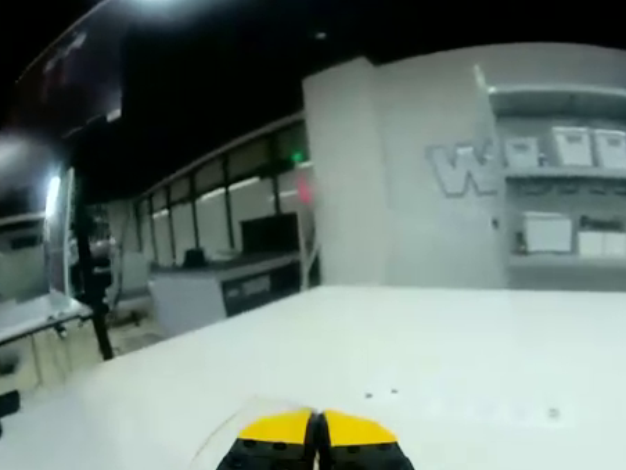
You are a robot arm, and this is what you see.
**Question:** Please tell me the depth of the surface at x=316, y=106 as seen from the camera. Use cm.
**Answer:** 269.0 cm.

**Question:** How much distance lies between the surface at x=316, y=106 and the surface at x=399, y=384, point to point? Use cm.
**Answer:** 277.6 cm.

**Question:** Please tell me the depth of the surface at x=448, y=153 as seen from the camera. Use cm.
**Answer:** 228.9 cm.

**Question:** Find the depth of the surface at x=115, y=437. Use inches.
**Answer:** 8.7 in.

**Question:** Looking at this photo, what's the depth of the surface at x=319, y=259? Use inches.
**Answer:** 108.4 in.

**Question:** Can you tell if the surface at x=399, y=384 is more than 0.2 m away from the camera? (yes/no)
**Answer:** Yes.

